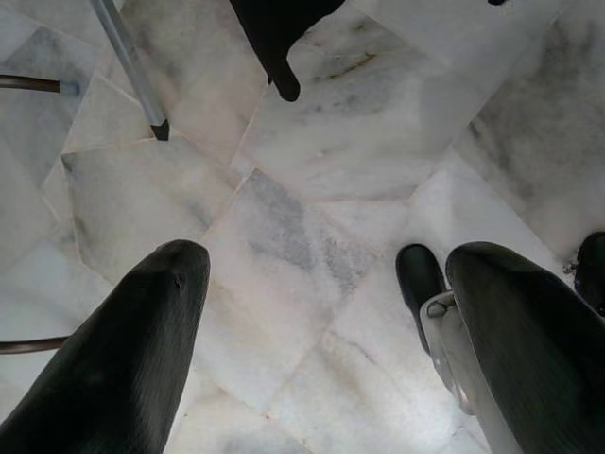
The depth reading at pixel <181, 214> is 683 mm.
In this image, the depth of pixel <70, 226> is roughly 715 mm.
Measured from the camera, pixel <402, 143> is 627 mm away.
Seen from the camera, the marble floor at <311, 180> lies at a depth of 649 mm.
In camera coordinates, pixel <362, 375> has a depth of 643 mm.
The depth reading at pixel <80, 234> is 713 mm.
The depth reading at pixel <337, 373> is 649 mm.
